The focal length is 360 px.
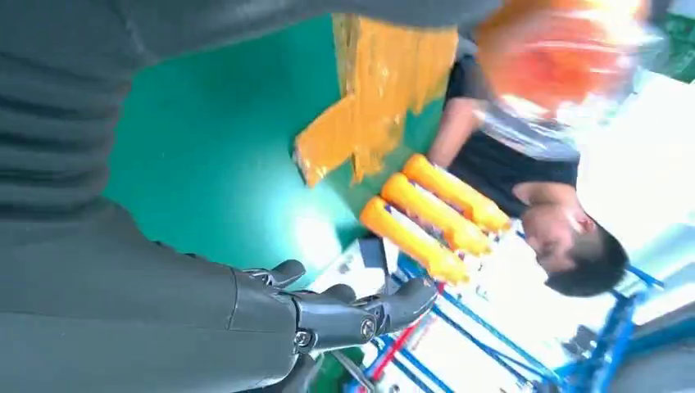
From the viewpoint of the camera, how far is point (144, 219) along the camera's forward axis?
37.3 centimetres

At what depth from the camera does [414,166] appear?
0.912 meters

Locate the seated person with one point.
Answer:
[541, 197]

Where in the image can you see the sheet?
(378, 98)

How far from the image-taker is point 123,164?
320 millimetres
